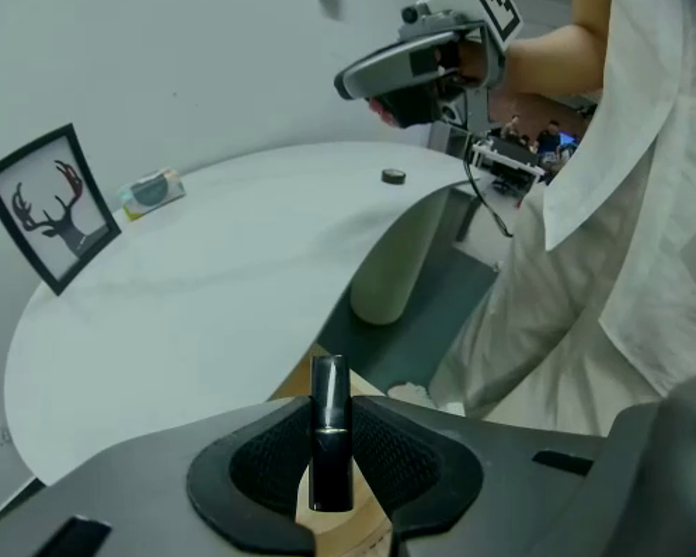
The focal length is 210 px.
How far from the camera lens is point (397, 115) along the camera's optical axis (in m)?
0.18

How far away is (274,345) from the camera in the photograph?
14.2cm

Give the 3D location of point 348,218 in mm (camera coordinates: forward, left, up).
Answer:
(283, -2, 82)

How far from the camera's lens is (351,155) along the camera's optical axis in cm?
56.4

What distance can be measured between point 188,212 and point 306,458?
0.38 m

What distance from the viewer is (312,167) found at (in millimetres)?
456

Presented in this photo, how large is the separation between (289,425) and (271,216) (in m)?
0.27

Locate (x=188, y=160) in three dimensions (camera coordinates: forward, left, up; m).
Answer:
(0.443, 0.418, 0.328)

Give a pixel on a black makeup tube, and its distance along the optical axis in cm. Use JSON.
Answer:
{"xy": [329, 423], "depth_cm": 9.5}

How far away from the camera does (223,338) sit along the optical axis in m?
0.14

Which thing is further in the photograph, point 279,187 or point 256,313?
point 279,187

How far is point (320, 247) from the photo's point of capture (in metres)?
0.23

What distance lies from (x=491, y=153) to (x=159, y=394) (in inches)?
164.75

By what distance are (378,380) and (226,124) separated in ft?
3.51

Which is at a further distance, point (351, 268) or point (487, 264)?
point (487, 264)

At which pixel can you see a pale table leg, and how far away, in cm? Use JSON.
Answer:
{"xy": [400, 265], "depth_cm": 76.2}

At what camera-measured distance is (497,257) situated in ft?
5.74

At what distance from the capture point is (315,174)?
417 mm

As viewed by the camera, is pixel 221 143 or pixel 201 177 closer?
pixel 201 177
